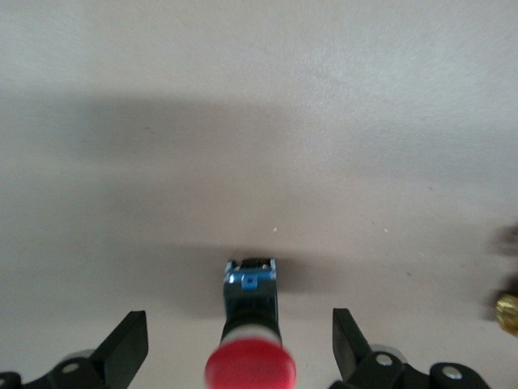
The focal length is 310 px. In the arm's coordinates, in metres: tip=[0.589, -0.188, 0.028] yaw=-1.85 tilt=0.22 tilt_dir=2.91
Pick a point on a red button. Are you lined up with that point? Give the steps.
Red button: pixel (248, 369)
Where the gripper would land: (241, 316)
Error right in the picture ≈ 0.005 m
Error up in the picture ≈ 0.004 m
Picture right, in the arm's axes = (cos(yaw), sin(yaw)) = (cos(-1.85), sin(-1.85)) = (-0.276, -0.961)
Picture up, in the arm's axes = (-sin(yaw), cos(yaw)) = (0.961, -0.276)
Move = error right × picture right + error up × picture up = 0.005 × (-0.276, -0.961) + 0.004 × (0.961, -0.276) = (0.002, -0.006) m
Goal = tip + move = (0.589, -0.188) + (0.002, -0.006) = (0.591, -0.194) m
Length of the move = √(0.002² + (-0.006)²) = 0.006 m
Lined up (within 0.02 m)? 0.006 < 0.02, so yes
